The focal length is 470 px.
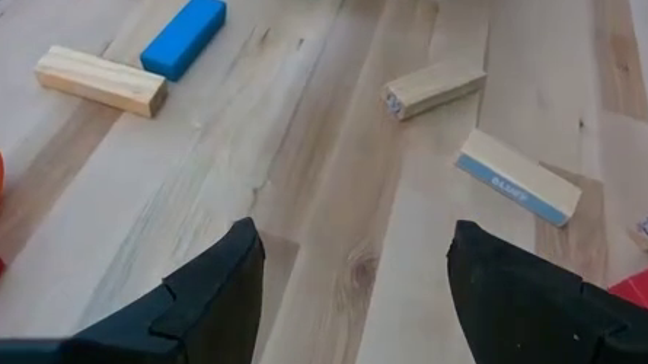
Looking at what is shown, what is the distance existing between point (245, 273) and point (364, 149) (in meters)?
0.226

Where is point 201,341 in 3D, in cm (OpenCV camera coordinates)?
(-1.6, 2.1, 6.3)

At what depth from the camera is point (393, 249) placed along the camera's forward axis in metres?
0.267

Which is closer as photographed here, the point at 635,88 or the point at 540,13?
the point at 635,88

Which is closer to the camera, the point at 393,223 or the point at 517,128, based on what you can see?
the point at 393,223

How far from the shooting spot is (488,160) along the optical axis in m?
0.294

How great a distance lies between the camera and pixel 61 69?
0.923 feet

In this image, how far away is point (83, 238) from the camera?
24.1 cm

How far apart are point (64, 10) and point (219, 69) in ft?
0.406

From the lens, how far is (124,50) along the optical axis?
0.317 meters

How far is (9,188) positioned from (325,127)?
0.608ft

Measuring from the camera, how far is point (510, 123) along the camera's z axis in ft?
1.105

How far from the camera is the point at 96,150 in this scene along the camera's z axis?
271mm

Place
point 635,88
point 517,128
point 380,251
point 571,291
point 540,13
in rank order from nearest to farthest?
point 571,291
point 380,251
point 517,128
point 635,88
point 540,13

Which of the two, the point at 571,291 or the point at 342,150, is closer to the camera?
the point at 571,291

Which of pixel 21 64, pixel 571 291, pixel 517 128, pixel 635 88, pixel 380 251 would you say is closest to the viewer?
pixel 571 291

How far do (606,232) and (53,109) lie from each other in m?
0.350

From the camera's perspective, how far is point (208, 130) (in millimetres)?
292

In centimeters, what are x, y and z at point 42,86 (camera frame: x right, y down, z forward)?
(-17.8, -6.0, 28.9)

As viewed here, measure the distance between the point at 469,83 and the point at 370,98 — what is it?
7.3 cm

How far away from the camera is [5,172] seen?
25.4cm

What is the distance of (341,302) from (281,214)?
59 millimetres

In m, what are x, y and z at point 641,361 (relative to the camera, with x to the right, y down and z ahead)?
(0.035, 0.020, 0.053)
